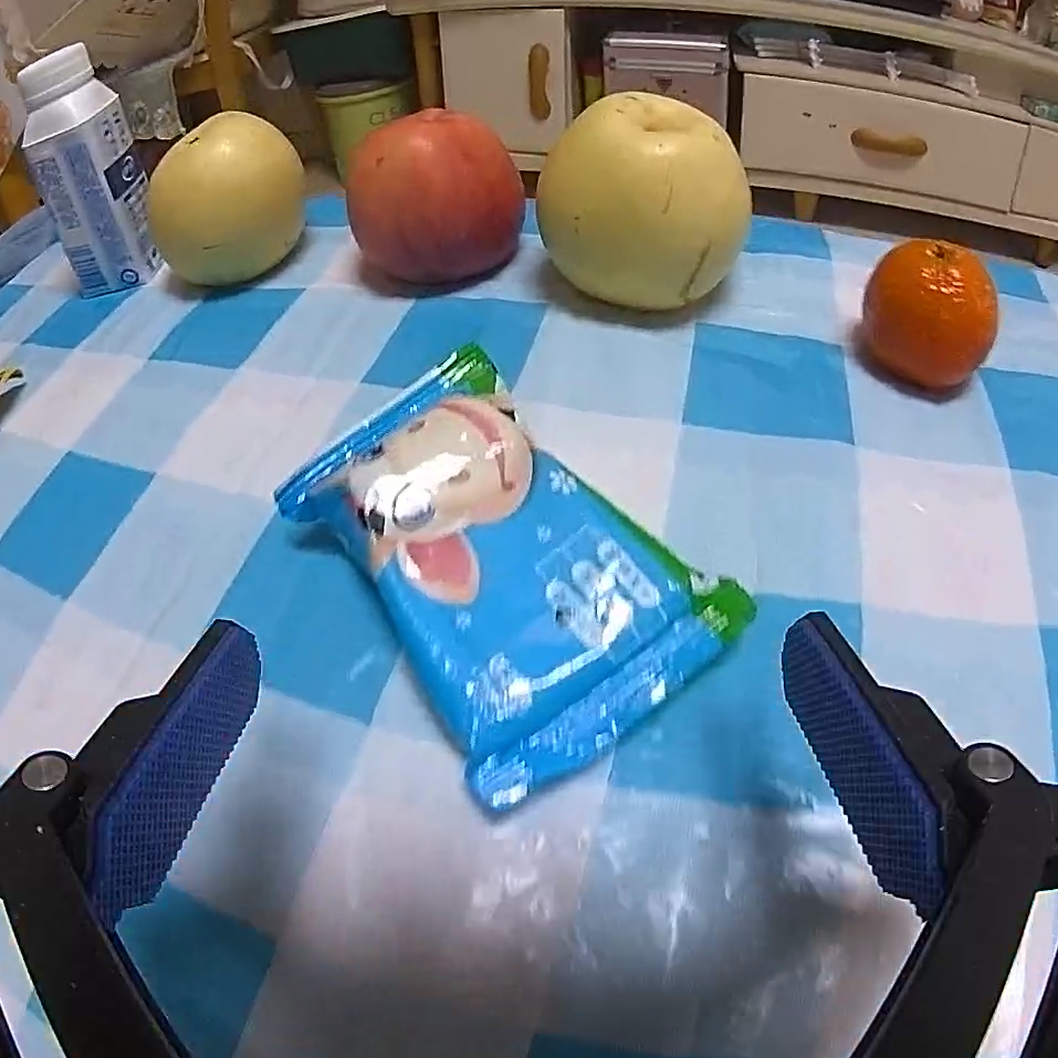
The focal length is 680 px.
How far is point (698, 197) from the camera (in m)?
0.211
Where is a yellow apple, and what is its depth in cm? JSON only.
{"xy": [641, 198], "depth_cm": 21.2}
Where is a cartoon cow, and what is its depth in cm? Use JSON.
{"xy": [457, 468], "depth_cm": 16.3}
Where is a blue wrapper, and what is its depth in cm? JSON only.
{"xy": [550, 622], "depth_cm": 14.1}
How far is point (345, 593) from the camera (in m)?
0.174
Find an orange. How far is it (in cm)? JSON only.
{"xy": [930, 317], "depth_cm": 19.2}
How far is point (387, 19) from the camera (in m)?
1.146
